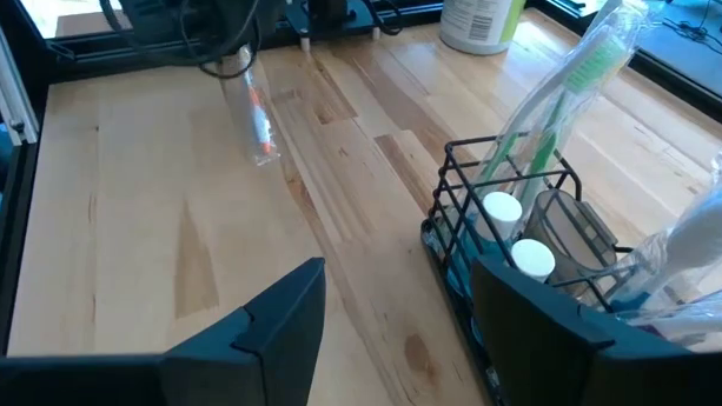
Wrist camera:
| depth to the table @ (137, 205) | 33 cm |
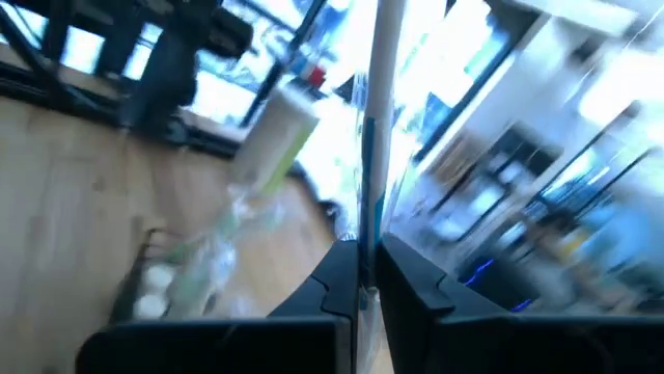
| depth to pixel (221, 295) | 45 cm |
